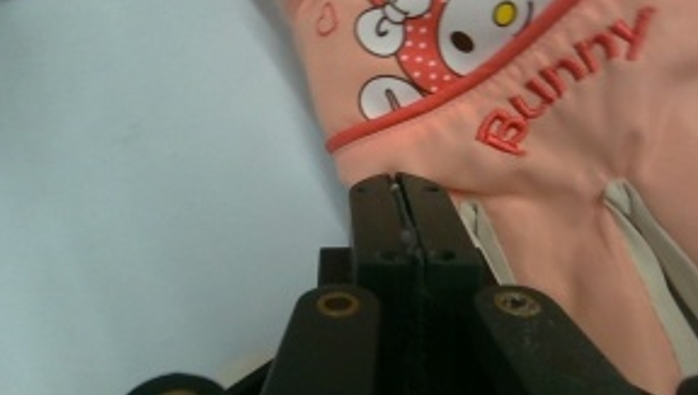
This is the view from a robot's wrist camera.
What's the distance to pixel x=435, y=149 from the camera position? Answer: 113mm or so.
Tell me how far into the scene pixel x=372, y=134 sits, measured from the camera. Answer: 117mm from the camera.
Depth to pixel x=333, y=90, please. Answer: About 124mm.
Taking pixel x=662, y=182 as the reference, how far behind it is pixel x=272, y=304 in depth? Answer: It's 31mm deeper.
i need the depth for pixel x=611, y=163 Answer: 105mm or so.
Tell me how far into the scene pixel x=437, y=110 sits, measured from the camera. Answer: That's 114mm.
how far is pixel x=372, y=134 from pixel x=662, y=182 in real life Answer: They're about 58mm apart.
How far does pixel x=333, y=90 sit from pixel x=435, y=149? Answer: Roughly 29mm.
